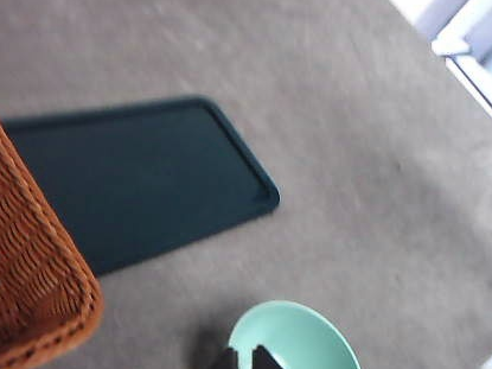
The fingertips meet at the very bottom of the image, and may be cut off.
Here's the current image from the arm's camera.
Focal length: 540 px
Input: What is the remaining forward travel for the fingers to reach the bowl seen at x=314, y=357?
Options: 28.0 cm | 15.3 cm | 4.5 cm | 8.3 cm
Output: 28.0 cm
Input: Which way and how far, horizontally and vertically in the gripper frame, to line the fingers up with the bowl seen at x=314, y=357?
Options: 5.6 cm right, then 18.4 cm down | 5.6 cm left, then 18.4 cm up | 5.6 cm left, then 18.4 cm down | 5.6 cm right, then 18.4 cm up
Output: 5.6 cm right, then 18.4 cm down
